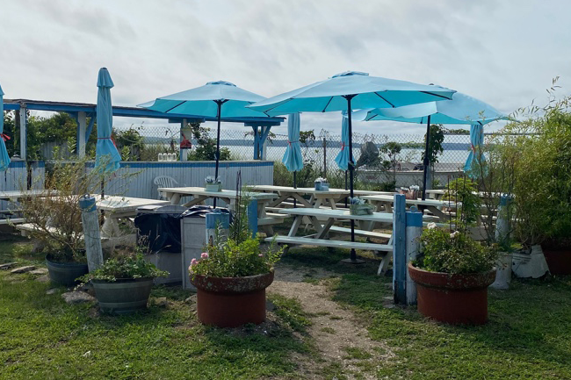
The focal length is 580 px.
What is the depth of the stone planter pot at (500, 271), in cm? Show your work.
Opposite edges: (507, 253), (499, 290)
True size ≈ 38.2 cm
Size in pixels = sqrt((507 - 499)^2 + (290 - 253)^2) = 38 px
Distance = focal length * true size / size in pixels = 580 * 38.2 / 38 = 583.1 cm
